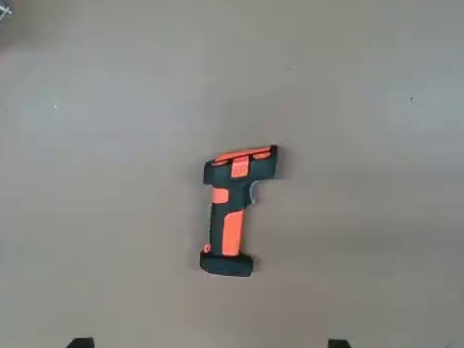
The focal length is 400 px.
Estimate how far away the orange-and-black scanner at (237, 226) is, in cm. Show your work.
True size ≈ 18.4 cm
Edge pixels: (236, 275), (241, 151)
Size in pixels = √((241 - 236)² + (275 - 151)²) = 124 px
Depth = focal length · true size / size in pixels = 400 · 18.4 / 124 = 59.4 cm
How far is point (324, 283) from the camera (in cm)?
61.5
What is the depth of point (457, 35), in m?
0.54
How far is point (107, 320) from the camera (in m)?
0.63
